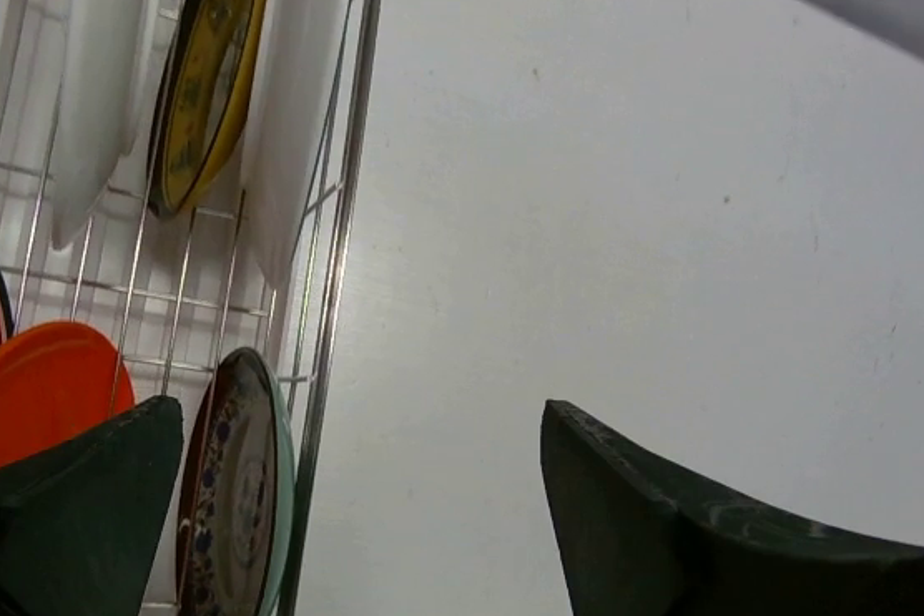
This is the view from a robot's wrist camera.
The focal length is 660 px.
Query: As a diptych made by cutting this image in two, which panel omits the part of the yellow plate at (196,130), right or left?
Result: right
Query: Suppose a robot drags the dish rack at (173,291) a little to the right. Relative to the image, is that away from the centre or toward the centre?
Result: toward the centre
